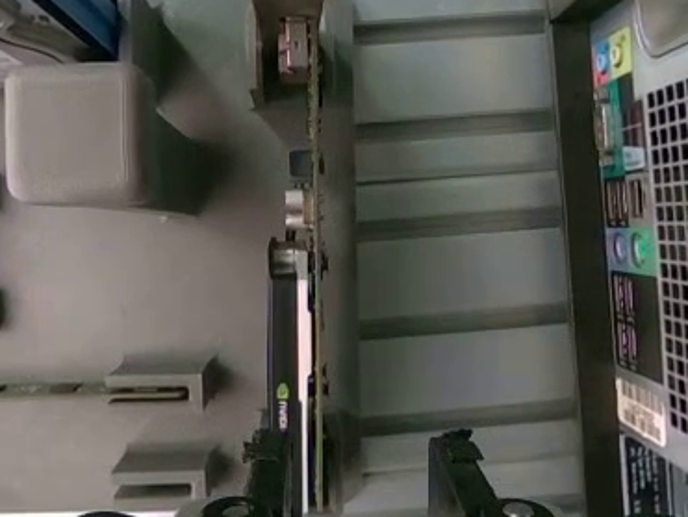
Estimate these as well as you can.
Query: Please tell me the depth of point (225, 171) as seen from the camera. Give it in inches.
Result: About 11.4 inches
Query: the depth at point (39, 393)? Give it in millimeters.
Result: About 270 millimeters
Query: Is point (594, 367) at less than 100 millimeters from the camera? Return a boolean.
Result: False
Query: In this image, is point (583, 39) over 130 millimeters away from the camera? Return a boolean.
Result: True
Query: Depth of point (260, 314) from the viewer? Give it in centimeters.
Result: About 29.2 centimeters
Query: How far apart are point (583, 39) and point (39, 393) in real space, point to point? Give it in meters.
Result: About 0.245 meters
